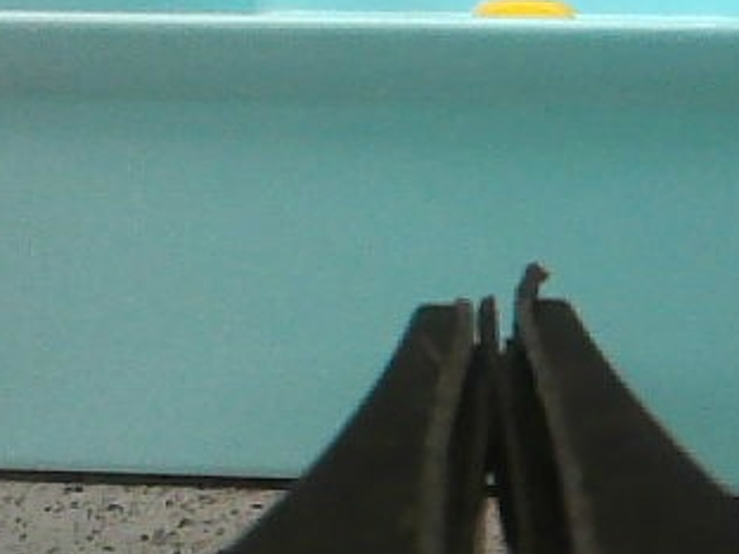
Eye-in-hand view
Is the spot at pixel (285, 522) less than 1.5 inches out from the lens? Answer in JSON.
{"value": false}
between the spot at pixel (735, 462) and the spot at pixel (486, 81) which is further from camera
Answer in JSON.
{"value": "spot at pixel (735, 462)"}
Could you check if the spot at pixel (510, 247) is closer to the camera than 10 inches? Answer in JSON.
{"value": true}
